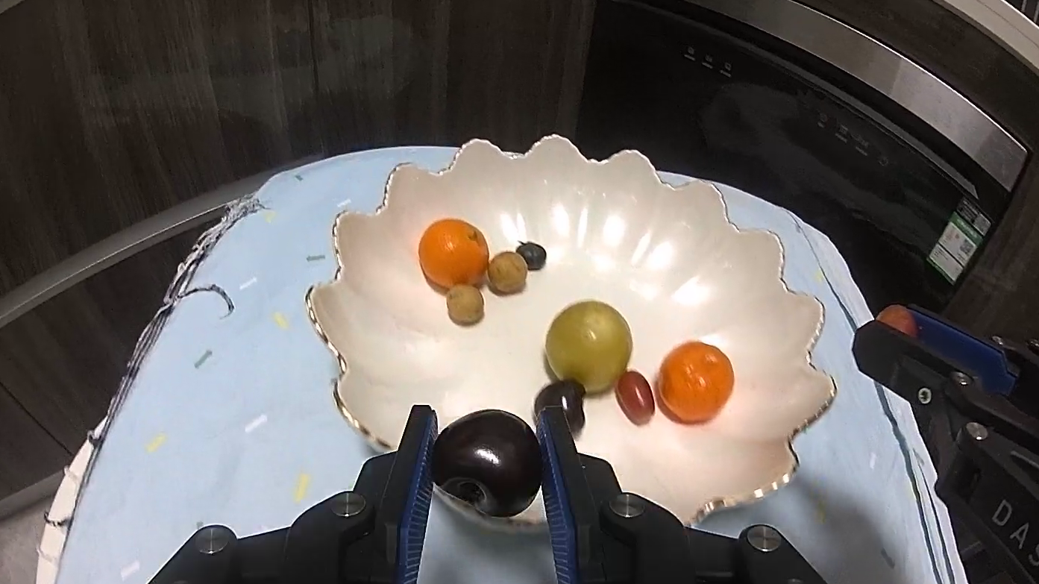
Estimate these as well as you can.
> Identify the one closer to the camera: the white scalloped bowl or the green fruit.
the green fruit
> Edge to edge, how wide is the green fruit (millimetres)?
~46 millimeters
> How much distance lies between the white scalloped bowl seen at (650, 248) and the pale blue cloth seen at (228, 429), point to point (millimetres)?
~300 millimeters
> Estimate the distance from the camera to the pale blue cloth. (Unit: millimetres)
~221 millimeters
